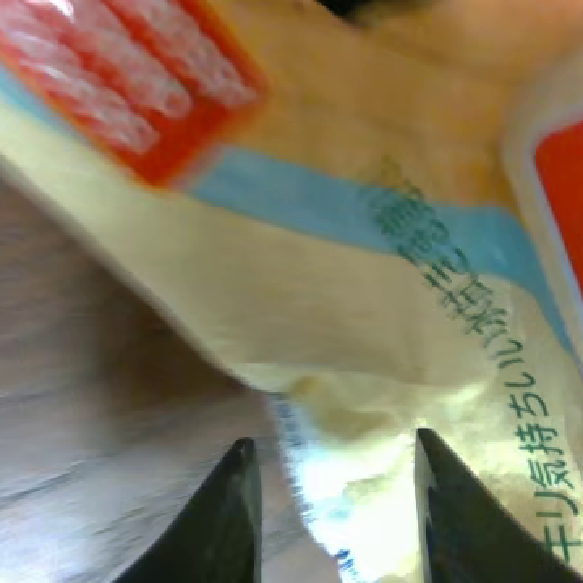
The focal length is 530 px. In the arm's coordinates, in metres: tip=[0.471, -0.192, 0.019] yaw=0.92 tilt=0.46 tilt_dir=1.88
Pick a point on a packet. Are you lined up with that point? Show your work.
Packet: at (434, 203)
Spot straight below the gripper: (312, 466)
Error right in the picture ≈ 0.022 m
Error up in the picture ≈ 0.051 m
Picture right, in the arm's axes = (cos(yaw), sin(yaw)) = (cos(0.92), sin(0.92)) = (0.606, 0.796)
Picture up, in the arm's axes = (-sin(yaw), cos(yaw)) = (-0.796, 0.606)
Move = error right × picture right + error up × picture up = 0.022 × (0.606, 0.796) + 0.051 × (-0.796, 0.606) = (-0.027, 0.048) m
Target = tip + move = (0.471, -0.192) + (-0.027, 0.048) = (0.444, -0.144) m
Length of the move = √((-0.027)² + 0.048²) = 0.055 m
Lined up (within 0.02 m)? 0.055 ≥ 0.02, so no
